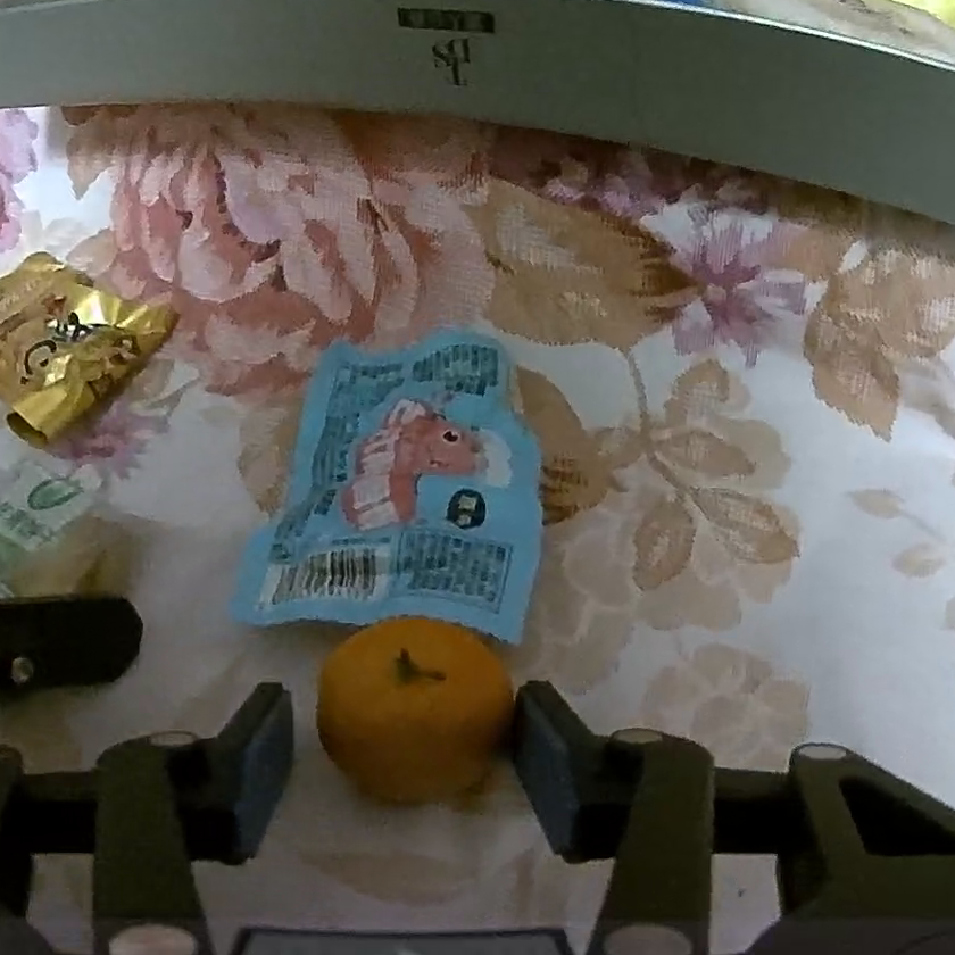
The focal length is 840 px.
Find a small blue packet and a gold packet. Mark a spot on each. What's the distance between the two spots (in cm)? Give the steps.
Small blue packet: pixel (413, 507), depth: about 18.2 cm
Gold packet: pixel (47, 338), depth: about 24.3 cm
Gap in the image plane: about 12.5 cm
Depth gap = 24.3 - 18.2 = 6.1 cm
Straight-line distance = sqrt(gap in the image plane^2 + depth gap^2) = sqrt(12.5^2 + 6.1^2) = 13.9 cm
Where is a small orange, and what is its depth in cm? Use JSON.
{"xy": [413, 697], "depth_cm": 13.0}
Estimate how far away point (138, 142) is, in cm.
26.9
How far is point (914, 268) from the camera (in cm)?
17.0
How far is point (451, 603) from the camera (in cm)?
16.7
